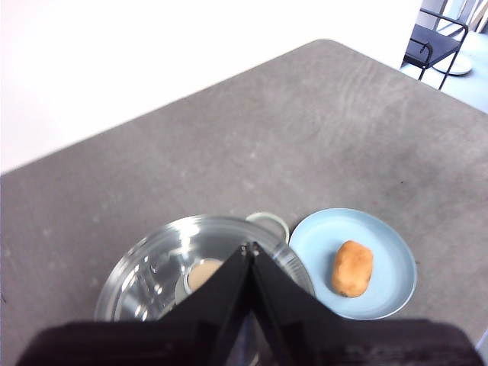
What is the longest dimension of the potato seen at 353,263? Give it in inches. About 3.3 inches
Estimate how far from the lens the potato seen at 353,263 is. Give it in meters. About 0.515 meters
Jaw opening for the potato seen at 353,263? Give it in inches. About 2.1 inches
